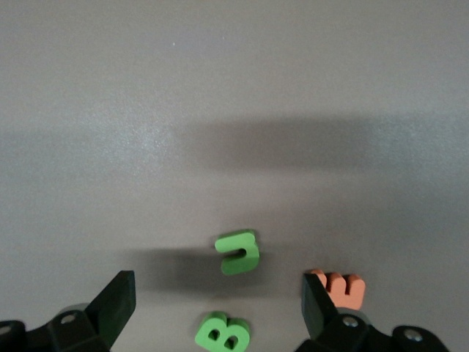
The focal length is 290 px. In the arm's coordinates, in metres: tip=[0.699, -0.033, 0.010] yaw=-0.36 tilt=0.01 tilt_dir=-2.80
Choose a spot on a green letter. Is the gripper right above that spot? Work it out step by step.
Green letter: at (242, 240)
Spot straight below the gripper: (220, 276)
Error right in the image ≈ 0.014 m
Error up in the image ≈ 0.025 m
Image right, in the arm's axes = (cos(yaw), sin(yaw)) = (cos(-0.36), sin(-0.36)) = (0.936, -0.352)
Image up, in the arm's axes = (-sin(yaw), cos(yaw)) = (0.352, 0.936)
Move = error right × image right + error up × image up = 0.014 × (0.936, -0.352) + 0.025 × (0.352, 0.936) = (0.022, 0.018) m
Target = tip + move = (0.699, -0.033) + (0.022, 0.018) = (0.721, -0.015) m
Distance to move = √(0.022² + 0.018²) = 0.028 m
Lined up (within 0.02 m)? 0.028 ≥ 0.02, so no
